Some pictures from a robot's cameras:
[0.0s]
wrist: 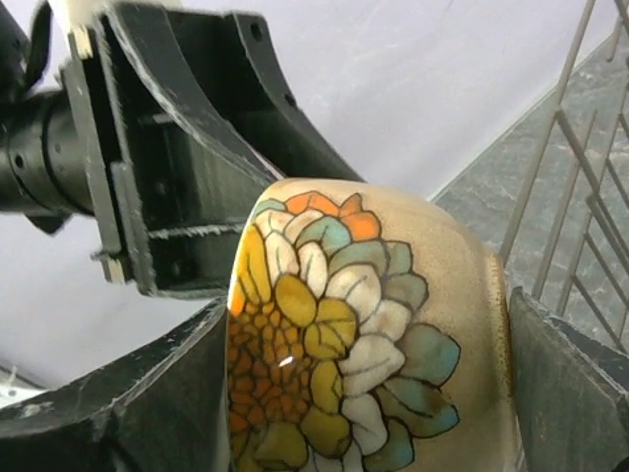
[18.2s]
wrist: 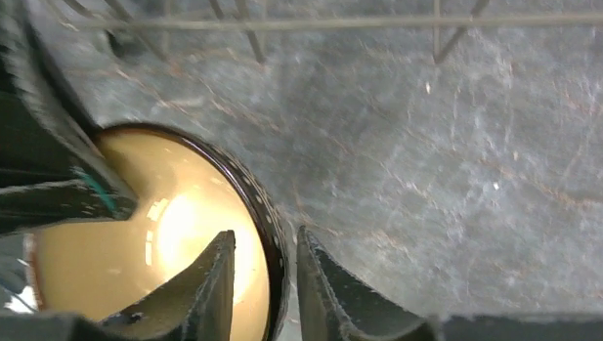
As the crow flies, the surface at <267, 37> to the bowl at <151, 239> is 18 cm.
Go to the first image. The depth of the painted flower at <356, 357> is 13 cm.
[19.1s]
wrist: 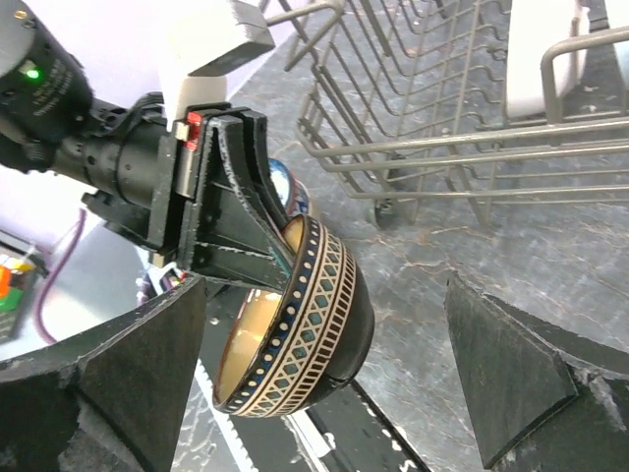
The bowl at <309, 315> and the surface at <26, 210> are 74 cm apart.
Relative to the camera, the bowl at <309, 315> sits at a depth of 18 cm.
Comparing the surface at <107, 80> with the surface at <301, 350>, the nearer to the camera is the surface at <301, 350>.
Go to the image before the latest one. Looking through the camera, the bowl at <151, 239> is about 18 cm away.
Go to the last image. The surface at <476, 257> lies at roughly 37 cm from the camera.
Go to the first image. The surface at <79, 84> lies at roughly 20 cm from the camera.
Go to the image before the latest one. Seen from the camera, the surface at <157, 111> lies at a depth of 30 cm.
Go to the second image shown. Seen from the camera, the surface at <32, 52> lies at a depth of 12 cm.
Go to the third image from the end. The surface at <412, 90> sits 72 cm from the camera.
